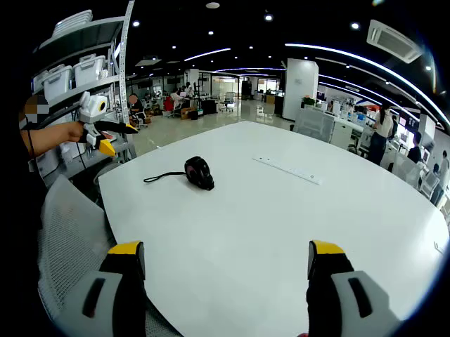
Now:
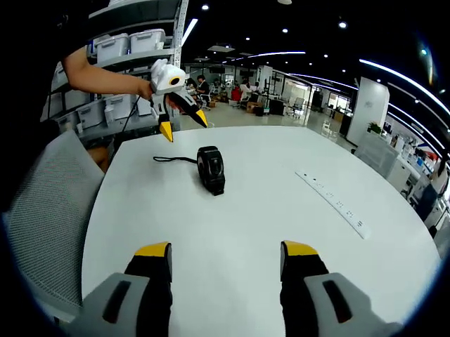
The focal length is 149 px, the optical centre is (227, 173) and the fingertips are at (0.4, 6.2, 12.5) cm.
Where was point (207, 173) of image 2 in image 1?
[200, 176]
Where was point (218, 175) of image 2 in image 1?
[207, 176]
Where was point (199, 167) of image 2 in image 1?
[188, 175]
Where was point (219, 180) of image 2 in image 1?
[209, 179]
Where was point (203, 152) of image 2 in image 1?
[192, 162]
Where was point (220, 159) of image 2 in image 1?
[206, 164]
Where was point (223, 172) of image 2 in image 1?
[209, 173]
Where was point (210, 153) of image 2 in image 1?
[199, 161]
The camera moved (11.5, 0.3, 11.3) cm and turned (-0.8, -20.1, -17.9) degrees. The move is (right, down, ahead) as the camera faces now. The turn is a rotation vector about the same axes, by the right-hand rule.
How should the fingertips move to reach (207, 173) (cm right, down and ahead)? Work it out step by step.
In image 1: (200, 176)
Lens distortion: small
Without the rotation = (200, 176) rotated by (0.8, 20.1, 17.9) degrees = (253, 174)
Shift in x = 253 - 207 = 46 px
Pixels from centre = 253 - 227 = 26 px
Depth = (focal length * move right - pixels from centre * move ahead) / shift = (149 * 11.5 - 26 * 11.3) / 46 = (1713.5 - 293.8) / 46 = 1419.7 / 46 = 30.9 cm
Right of the camera: about -4.3 cm
Down from the camera: about -0.1 cm
From the fingertips = (right, down, depth) - fingertips = (-4.3, -0.1, 30.9) - (0.4, 6.2, 12.5) = (-4.7, -6.3, 18.4) cm
Between the fingers? no
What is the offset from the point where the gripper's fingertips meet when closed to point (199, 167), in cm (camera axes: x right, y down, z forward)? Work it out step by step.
In image 1: (188, 175)
Lens distortion: small
Without the rotation = (188, 175) rotated by (0.8, 20.1, 17.9) degrees = (242, 169)
Shift in x = 242 - 199 = 43 px
Pixels from centre = 242 - 227 = 15 px
Depth = (focal length * move right - pixels from centre * move ahead) / shift = (149 * 11.5 - 15 * 11.3) / 43 = (1713.5 - 169.5) / 43 = 1544 / 43 = 35.9 cm
Right of the camera: about -6.9 cm
Down from the camera: about -1.5 cm
From the fingertips = (right, down, depth) - fingertips = (-6.9, -1.5, 35.9) - (0.4, 6.2, 12.5) = (-7.3, -7.7, 23.4) cm
Between the fingers? no
